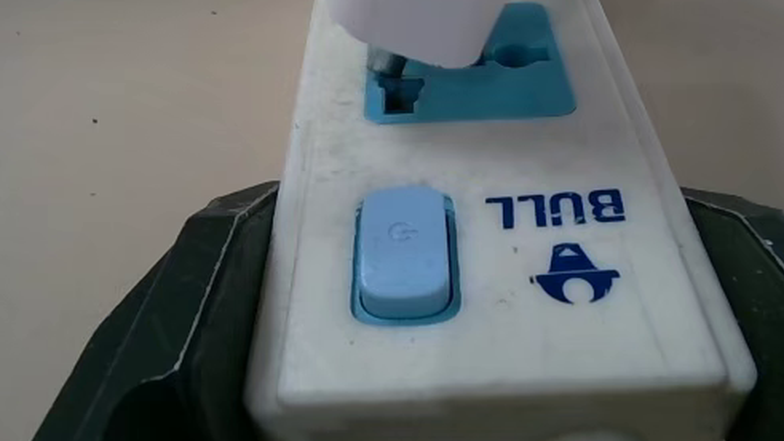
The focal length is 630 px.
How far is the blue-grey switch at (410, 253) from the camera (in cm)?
7.6
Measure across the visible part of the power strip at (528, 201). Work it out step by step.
Real span: about 5.4 cm
Opposite edges: (288, 157), (695, 232)
Span in the image = sqrt((695 - 288)^2 + (232 - 157)^2) = 414 px
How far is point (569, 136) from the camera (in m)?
0.09
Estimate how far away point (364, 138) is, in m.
0.09
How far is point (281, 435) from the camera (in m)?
0.07
